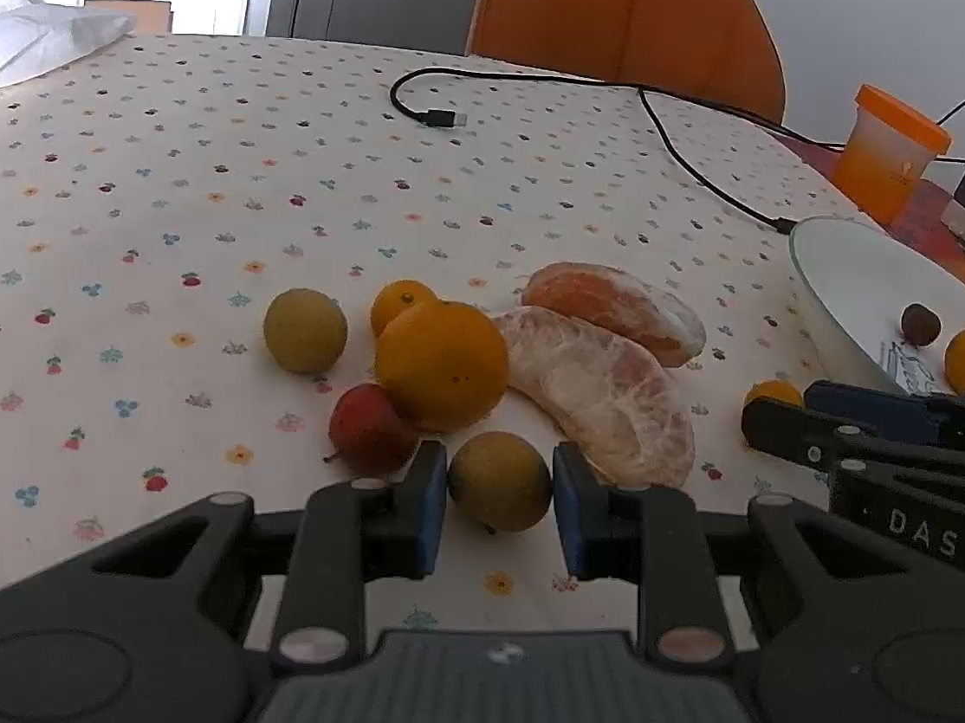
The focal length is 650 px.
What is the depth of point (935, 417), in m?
0.181
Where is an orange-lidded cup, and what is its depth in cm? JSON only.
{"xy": [893, 141], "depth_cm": 48.0}
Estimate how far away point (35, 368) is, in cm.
15.9
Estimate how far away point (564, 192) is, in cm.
34.9
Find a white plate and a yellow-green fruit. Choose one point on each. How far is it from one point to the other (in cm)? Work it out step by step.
White plate: pixel (855, 278), depth ~ 33.8 cm
Yellow-green fruit: pixel (499, 477), depth ~ 13.9 cm
Difference in the image plane ~ 21.4 cm
Depth difference = 33.8 - 13.9 = 19.9 cm
Distance = sqrt(difference in the image plane**2 + depth difference**2) = sqrt(21.4**2 + 19.9**2) = 29.2 cm
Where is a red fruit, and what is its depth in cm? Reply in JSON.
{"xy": [369, 435], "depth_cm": 16.1}
